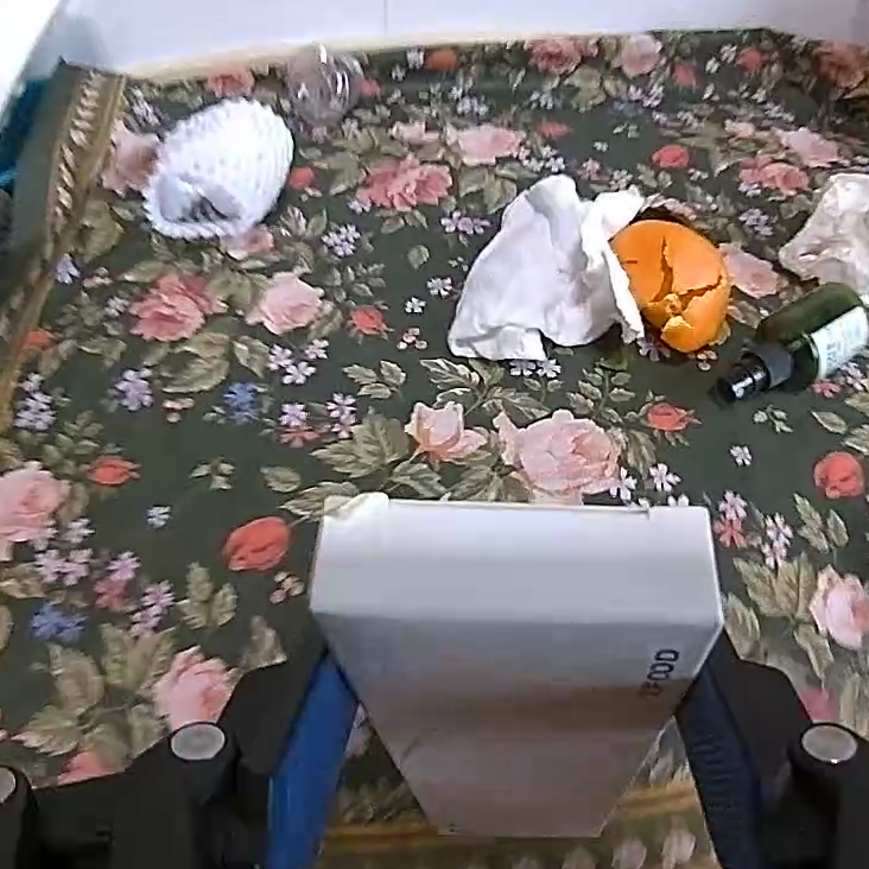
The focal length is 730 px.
Q1. Which way, closer to the camera or farther from it, must the white box at (517, 649) be carried to arrive at the bottle at (807, 338)? Return JSON.
A1. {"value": "farther"}

Q2. The white box at (517, 649) doesn't move. Which way, right or left, does the bottle at (807, 338) need to travel in the image to reach it? Return JSON.
A2. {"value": "left"}

Q3. Picture-wise, does getting the white box at (517, 649) to the bottle at (807, 338) require moving it down or up? Return JSON.
A3. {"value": "up"}

Q4. The gripper's maximum opening is 0.06 m. Is the bottle at (807, 338) too wide to go between the fingers? Return JSON.
A4. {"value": false}

